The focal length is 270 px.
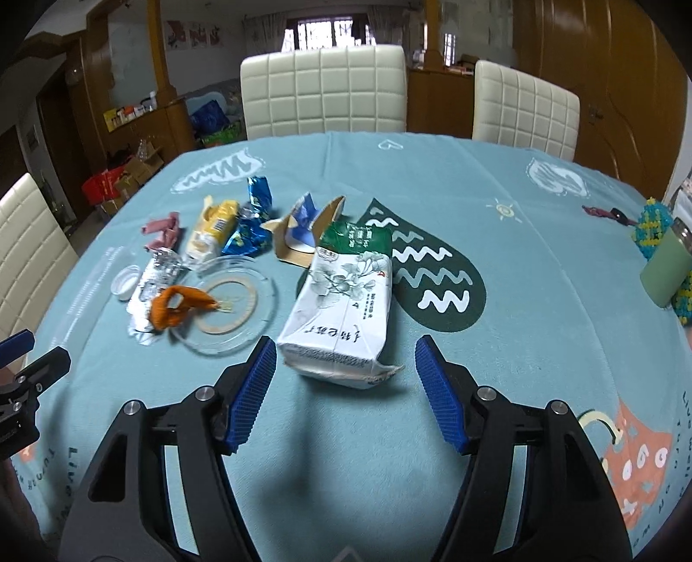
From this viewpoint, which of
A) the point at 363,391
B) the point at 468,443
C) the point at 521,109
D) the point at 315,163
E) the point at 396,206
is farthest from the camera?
the point at 521,109

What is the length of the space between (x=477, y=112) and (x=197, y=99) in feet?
8.528

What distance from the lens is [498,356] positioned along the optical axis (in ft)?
0.497

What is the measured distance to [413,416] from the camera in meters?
0.132

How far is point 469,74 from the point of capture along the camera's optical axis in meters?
1.309

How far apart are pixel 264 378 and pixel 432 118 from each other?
6.310 feet

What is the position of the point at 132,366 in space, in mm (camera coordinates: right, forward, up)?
(-166, 150, -69)

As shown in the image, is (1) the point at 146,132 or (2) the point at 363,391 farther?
(1) the point at 146,132

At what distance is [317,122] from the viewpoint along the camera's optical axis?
1.812ft

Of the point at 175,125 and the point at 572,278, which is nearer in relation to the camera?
the point at 572,278

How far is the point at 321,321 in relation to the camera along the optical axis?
0.431 ft

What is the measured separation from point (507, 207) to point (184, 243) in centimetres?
37.7

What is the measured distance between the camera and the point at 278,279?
0.679 ft

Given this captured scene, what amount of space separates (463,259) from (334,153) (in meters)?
0.276

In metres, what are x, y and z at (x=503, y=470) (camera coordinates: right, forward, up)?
(0.038, 0.043, -0.046)

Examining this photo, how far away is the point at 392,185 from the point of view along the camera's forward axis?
307 mm

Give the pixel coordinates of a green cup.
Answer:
[664,273]

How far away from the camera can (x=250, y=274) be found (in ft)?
0.694
